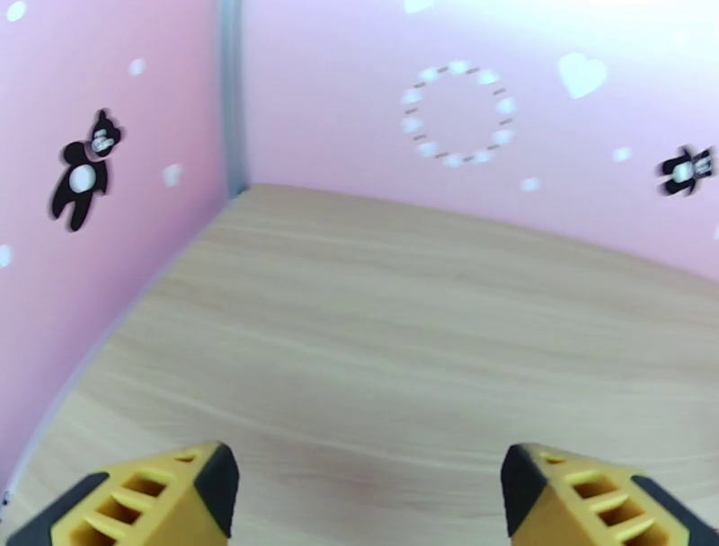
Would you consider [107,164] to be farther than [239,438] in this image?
Yes

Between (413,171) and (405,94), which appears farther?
(413,171)

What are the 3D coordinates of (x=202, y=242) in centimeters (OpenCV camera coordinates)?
(-22.3, -5.4, 49.1)

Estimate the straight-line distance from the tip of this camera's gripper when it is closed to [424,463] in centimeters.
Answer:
20.8

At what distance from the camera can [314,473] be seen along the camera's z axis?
259 millimetres

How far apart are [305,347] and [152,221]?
306mm

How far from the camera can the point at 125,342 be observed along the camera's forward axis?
1.115ft

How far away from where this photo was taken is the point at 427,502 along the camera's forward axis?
0.24 m

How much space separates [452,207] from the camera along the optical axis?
0.60 meters

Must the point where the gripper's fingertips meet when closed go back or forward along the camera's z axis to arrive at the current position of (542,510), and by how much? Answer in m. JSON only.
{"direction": "back", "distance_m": 0.024}

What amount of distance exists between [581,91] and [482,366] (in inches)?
16.95

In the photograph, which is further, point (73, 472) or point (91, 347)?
point (91, 347)

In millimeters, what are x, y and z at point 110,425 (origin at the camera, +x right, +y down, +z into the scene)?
(-229, 131, 262)

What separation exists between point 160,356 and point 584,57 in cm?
66.9

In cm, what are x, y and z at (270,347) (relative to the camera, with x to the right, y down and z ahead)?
(-9.0, 6.5, 35.6)

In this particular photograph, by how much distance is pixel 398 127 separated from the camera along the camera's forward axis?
0.54 meters

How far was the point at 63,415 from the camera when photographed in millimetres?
255

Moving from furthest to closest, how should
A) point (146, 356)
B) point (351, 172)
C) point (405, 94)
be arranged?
point (351, 172) → point (405, 94) → point (146, 356)

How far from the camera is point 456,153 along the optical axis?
0.55m

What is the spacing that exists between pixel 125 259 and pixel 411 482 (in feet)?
1.43

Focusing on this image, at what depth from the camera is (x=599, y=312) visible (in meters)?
0.42

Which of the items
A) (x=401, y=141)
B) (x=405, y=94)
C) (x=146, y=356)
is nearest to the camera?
(x=146, y=356)

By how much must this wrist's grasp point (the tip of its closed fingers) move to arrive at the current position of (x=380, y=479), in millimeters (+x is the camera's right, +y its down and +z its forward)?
(11, 103, 169)

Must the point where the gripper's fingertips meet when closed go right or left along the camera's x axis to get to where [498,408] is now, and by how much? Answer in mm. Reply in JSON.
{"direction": "right", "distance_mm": 119}

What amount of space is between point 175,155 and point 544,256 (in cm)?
56.4

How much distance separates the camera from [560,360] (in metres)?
0.35

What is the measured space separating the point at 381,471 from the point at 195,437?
15.4 cm
